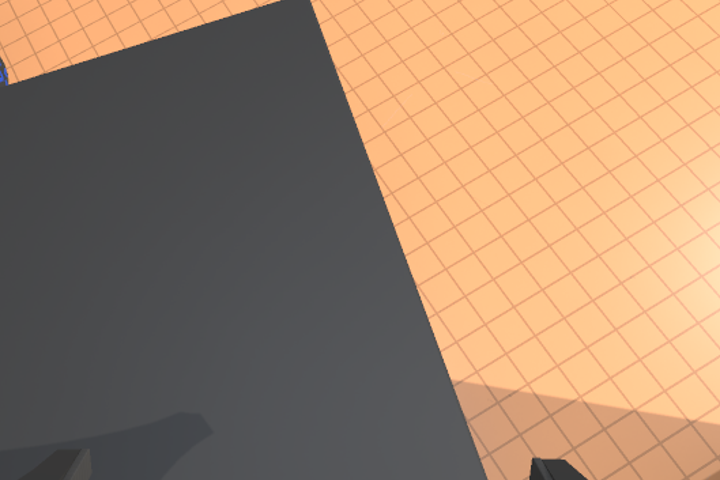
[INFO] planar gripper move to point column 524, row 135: 3 inches to the right, 1 inch up.
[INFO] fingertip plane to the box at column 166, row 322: 3 inches.
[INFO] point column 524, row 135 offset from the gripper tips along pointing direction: 6 inches.
